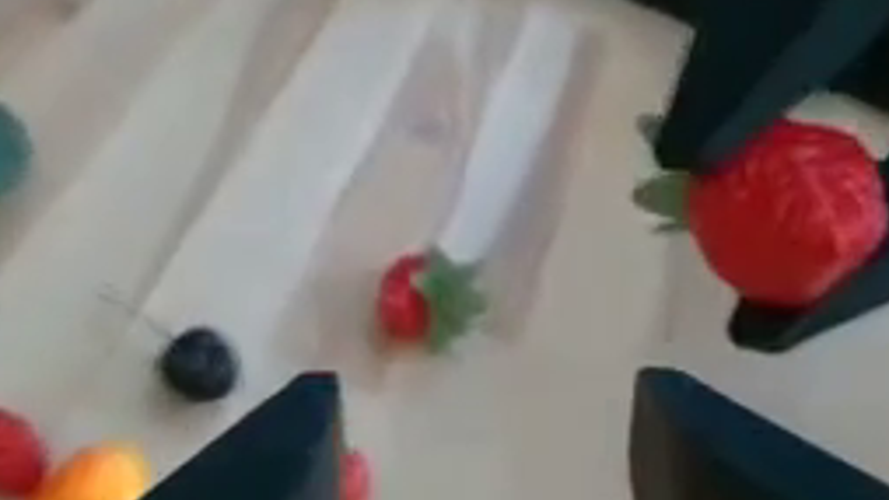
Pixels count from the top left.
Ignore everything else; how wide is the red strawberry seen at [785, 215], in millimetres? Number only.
32

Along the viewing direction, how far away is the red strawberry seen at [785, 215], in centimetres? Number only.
18

